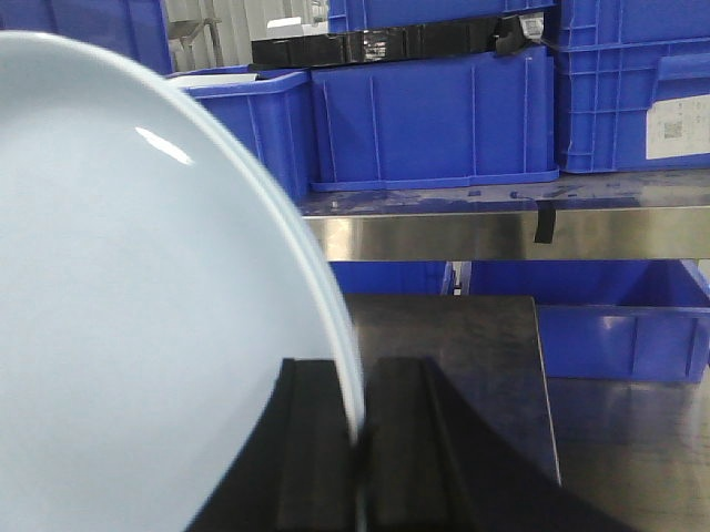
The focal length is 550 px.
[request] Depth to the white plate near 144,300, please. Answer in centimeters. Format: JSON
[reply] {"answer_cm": 13.5}
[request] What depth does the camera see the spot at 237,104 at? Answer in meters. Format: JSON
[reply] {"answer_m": 0.708}
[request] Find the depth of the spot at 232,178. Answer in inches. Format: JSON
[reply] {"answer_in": 4.8}
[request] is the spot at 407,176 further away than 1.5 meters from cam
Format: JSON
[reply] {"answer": false}
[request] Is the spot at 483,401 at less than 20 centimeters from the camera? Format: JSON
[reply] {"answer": false}
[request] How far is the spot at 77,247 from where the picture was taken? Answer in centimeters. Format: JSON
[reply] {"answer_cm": 13.6}
